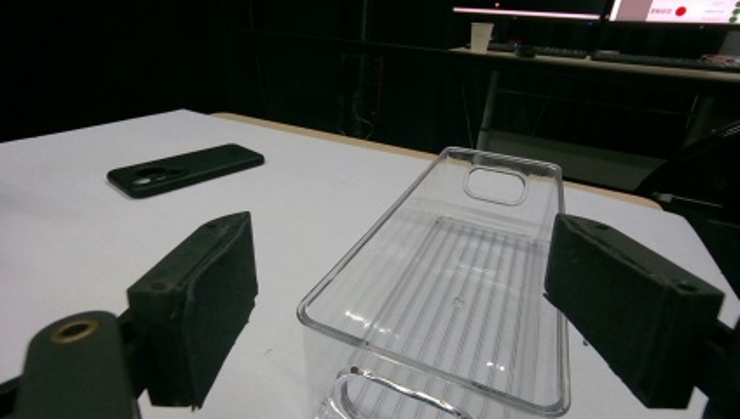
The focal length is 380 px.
| bin pixel | (454,288) |
| pixel of the phone | (185,168) |
